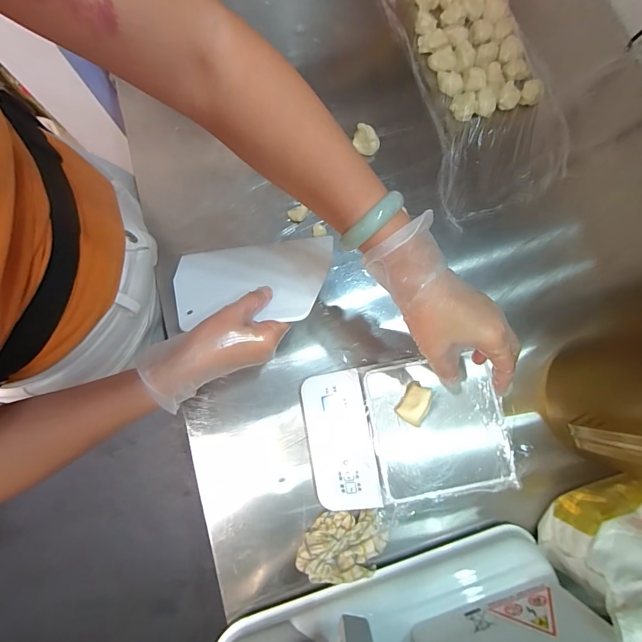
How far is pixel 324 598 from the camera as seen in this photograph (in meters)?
0.407

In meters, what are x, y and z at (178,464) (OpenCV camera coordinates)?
(-0.498, 0.503, 1.268)

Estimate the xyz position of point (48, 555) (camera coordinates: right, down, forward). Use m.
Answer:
(-0.971, 0.838, 1.292)

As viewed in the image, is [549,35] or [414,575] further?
[549,35]

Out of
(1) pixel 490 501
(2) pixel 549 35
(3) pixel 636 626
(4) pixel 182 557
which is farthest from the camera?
(4) pixel 182 557

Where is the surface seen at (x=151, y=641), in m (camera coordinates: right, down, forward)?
(-0.539, 1.019, 1.150)

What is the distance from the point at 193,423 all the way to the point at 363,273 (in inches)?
11.58

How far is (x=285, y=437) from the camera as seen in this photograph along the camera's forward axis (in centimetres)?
45.9

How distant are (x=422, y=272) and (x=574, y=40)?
1.967ft

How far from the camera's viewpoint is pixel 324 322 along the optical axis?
1.592ft

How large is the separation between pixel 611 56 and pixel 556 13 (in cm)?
11.5

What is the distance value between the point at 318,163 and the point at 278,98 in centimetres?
4.7

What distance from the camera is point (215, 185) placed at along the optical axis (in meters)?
0.520

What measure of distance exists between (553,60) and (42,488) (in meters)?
1.794

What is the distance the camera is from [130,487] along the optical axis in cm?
128.1

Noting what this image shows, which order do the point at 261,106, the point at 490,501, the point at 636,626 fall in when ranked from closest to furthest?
the point at 261,106 → the point at 636,626 → the point at 490,501

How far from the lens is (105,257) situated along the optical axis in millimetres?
358

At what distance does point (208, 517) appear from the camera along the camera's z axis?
0.434 m

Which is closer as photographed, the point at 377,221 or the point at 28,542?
the point at 377,221

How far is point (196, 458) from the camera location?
1.479ft

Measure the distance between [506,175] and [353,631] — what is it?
56.9 cm

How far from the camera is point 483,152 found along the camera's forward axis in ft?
1.747
